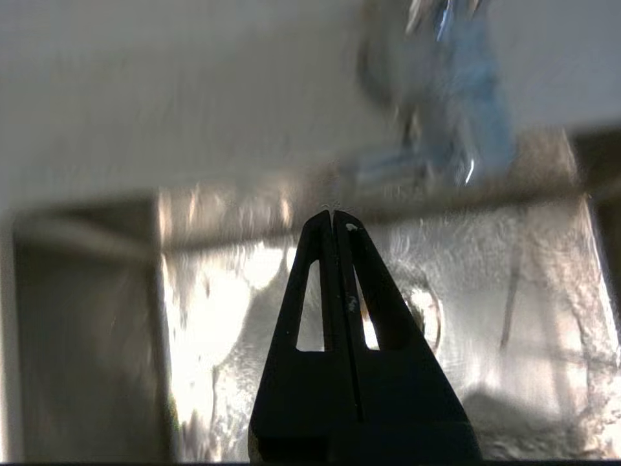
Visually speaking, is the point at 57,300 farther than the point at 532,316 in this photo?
No

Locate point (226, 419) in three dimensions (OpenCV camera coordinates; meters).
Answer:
(-0.091, 0.201, 0.449)

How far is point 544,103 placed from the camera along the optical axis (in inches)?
9.96

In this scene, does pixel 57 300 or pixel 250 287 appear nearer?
pixel 57 300

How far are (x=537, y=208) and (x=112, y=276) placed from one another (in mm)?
441

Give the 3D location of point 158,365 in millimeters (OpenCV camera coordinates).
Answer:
(-158, 137, 429)

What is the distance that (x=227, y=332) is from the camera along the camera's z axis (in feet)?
1.52

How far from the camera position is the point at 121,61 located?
253mm

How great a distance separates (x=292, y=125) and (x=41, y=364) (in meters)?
0.21

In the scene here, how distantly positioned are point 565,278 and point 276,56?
39.4 centimetres

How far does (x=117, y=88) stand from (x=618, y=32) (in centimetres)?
30.1

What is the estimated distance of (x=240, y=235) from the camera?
47.0 centimetres

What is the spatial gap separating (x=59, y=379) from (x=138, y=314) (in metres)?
0.13

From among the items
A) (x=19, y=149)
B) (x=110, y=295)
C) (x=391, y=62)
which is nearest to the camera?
(x=391, y=62)

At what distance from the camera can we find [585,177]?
399 mm

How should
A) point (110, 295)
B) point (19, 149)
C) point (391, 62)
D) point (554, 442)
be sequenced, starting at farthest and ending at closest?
point (554, 442), point (110, 295), point (19, 149), point (391, 62)

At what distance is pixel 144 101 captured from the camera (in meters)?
0.25

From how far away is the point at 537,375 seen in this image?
45.0cm

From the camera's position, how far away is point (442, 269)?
469 millimetres

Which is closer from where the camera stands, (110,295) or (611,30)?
(611,30)

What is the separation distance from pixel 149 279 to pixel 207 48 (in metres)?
0.26

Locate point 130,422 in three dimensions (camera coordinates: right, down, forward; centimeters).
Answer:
(-15.5, 16.3, 35.3)

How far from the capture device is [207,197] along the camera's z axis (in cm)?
28.5
